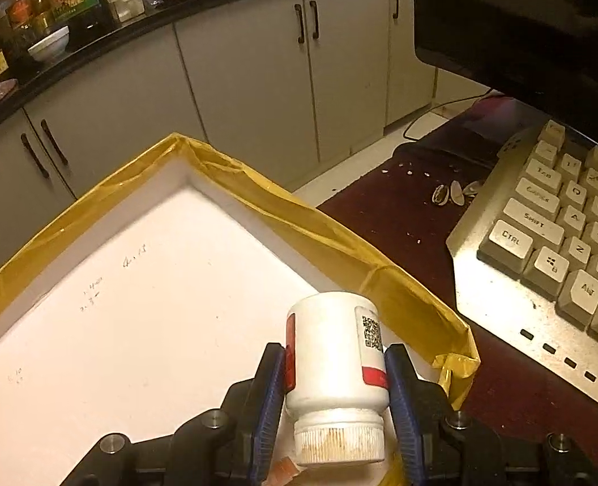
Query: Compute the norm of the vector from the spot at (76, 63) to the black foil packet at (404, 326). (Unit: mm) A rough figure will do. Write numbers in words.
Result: Can't see any black foil packet.
